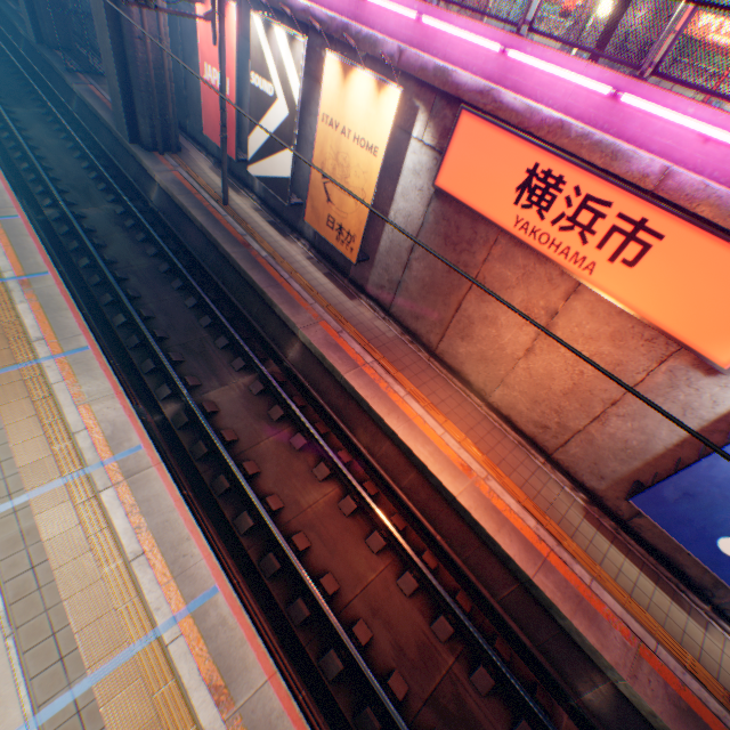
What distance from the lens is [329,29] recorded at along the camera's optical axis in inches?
361

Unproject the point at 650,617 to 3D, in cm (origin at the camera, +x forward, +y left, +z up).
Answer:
(721, -564, -499)

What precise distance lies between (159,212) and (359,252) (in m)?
9.17

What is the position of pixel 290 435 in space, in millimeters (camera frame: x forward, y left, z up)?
(9398, 1924, -1806)

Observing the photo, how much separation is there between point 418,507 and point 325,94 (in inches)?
419

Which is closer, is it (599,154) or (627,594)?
(599,154)

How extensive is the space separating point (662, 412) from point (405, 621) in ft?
22.0

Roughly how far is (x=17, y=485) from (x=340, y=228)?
30.1 feet

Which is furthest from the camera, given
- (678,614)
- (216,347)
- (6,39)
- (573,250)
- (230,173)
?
(6,39)

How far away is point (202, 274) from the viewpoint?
13.1 metres

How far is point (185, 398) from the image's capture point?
918cm

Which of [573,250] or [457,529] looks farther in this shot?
[457,529]

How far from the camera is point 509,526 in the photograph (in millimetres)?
7828

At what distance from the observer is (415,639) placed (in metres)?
7.07

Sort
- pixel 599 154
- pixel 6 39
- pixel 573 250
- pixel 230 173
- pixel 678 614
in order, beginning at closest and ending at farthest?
pixel 599 154
pixel 573 250
pixel 678 614
pixel 230 173
pixel 6 39

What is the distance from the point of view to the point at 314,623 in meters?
6.84

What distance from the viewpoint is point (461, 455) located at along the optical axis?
8758mm

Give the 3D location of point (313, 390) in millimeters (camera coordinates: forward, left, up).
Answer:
(10227, 1454, -719)

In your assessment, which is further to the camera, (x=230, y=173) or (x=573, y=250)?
(x=230, y=173)

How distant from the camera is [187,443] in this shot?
859 cm

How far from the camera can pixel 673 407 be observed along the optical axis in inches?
268

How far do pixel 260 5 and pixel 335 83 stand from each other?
4765mm

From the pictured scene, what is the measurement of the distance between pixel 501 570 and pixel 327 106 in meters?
11.8
